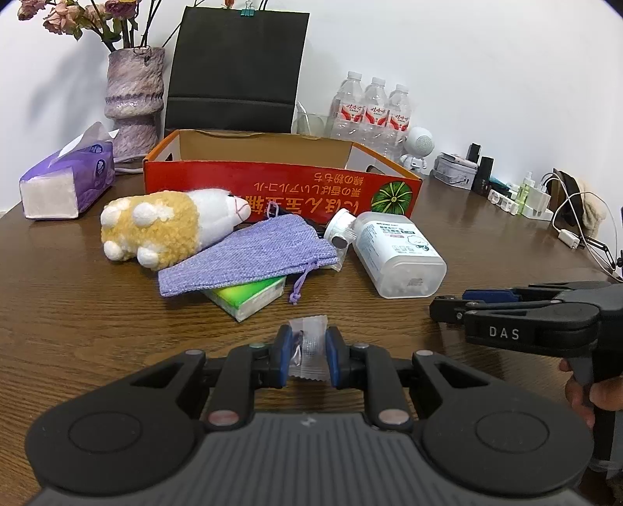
**Question:** Which is closer to the camera if you compare the brown table at (78, 331) and the spot at pixel (435, 84)?
**Answer:** brown table at (78, 331)

**Question:** How far apart are the brown table at (78, 331) and the spot at pixel (190, 403) in real space, point to point? Answer in cm. No need to be exact. Digits only.
**Answer:** 15

**Question:** Where along the depth axis is the spot at pixel (428, 256), counting from the camera? Answer in cm. No need to be exact. Digits only.
**Answer:** 23

**Question:** The spot at pixel (87, 137) to the spot at pixel (435, 84), how far? Answer in cm. No need to be exact. Digits only.
**Answer:** 78

**Question:** How far is the spot at pixel (331, 350) from where the picture was taken? Answer in cm. No need to be exact. Digits only.
**Answer:** 11

**Question:** What is the depth value of the spot at pixel (517, 262)? Answer in cm. No need to be exact. Digits only.
**Answer:** 36

**Question:** Say whether the spot at pixel (87, 137) is located less than 60 cm from the camera that shot this.
**Answer:** Yes.

